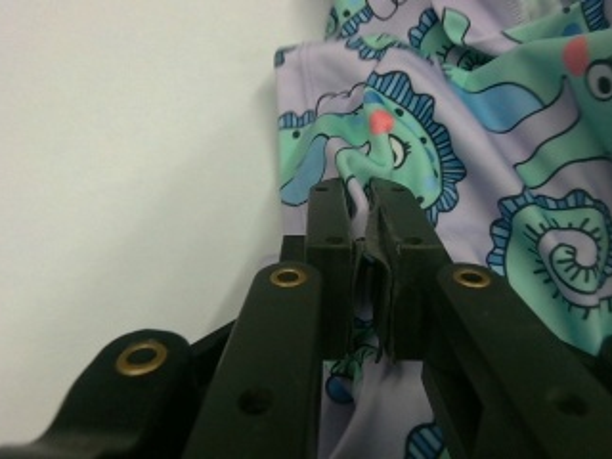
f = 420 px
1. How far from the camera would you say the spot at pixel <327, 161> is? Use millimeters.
120 mm
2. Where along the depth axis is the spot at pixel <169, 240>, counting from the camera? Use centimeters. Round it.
14 cm
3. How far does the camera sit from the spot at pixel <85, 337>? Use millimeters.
120 mm
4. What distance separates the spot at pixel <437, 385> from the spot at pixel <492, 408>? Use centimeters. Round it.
2 cm
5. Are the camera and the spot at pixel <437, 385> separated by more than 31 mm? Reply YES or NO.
YES
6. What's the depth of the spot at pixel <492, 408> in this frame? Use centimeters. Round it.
5 cm
